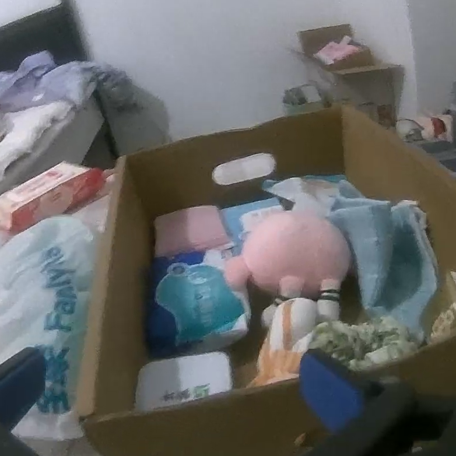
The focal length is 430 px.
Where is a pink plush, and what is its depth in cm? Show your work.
Location: (293, 255)
Edges: (243, 246), (348, 266)
Size in pixels = sqrt((348 - 243)^2 + (266 - 246)^2) = 107 px
Physical size ≈ 10.0 cm
Distance from the camera = focal length * physical size / size in pixels = 430 * 10.0 / 107 = 40.2 cm
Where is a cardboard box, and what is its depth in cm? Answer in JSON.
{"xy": [244, 429], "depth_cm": 21.2}
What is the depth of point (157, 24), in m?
1.851
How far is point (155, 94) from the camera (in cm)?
204.7
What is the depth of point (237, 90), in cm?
201.0
